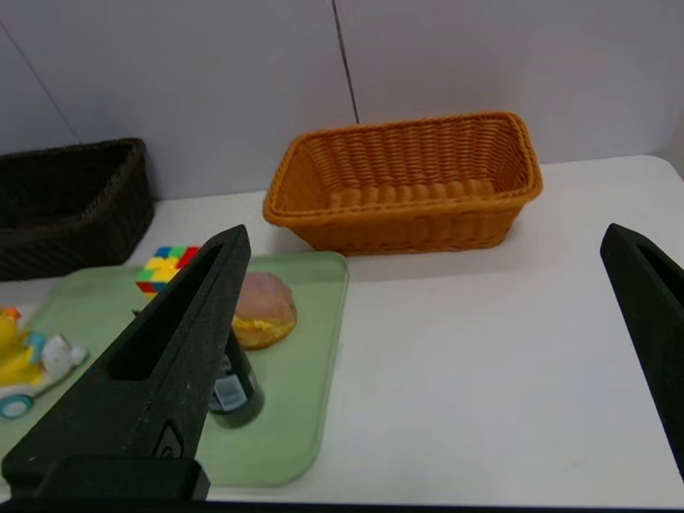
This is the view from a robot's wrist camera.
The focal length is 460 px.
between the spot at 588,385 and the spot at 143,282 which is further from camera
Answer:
the spot at 143,282
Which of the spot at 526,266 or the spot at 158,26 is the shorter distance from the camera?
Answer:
the spot at 526,266
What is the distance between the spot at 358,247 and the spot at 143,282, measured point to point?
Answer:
0.230 m
